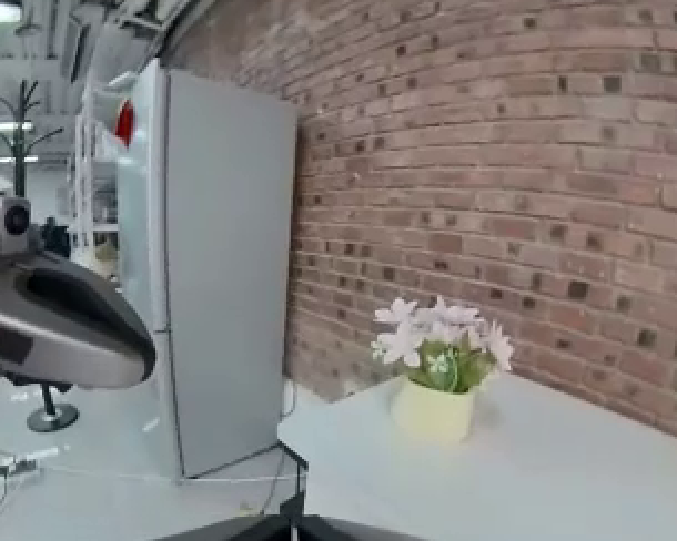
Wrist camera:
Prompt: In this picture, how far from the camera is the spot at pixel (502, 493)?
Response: Roughly 361 mm.

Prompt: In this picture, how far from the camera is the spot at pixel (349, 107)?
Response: Roughly 1231 mm.

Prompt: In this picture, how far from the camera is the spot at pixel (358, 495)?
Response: Roughly 340 mm.

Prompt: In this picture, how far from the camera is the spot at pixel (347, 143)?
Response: Roughly 1248 mm.

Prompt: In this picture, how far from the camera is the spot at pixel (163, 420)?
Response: Roughly 1076 mm.

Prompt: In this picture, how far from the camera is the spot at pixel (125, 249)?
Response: Roughly 1219 mm.

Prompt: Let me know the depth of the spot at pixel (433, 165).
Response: 1008 mm.

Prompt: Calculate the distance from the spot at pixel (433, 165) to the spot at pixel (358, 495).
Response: 919 mm or so.

